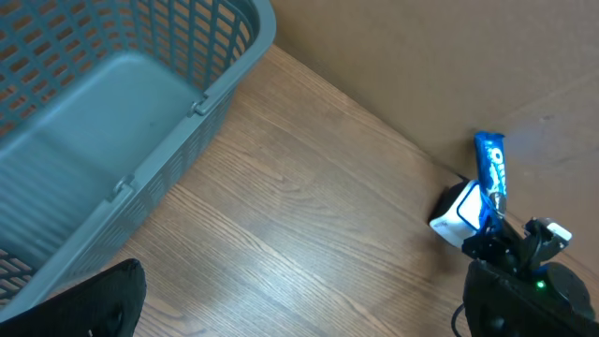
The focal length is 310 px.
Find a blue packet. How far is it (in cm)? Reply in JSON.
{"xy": [488, 140], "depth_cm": 56.7}
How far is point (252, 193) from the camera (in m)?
0.56
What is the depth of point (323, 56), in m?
0.66
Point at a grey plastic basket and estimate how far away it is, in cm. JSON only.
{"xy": [124, 69], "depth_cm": 54.7}
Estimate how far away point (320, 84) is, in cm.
68.0
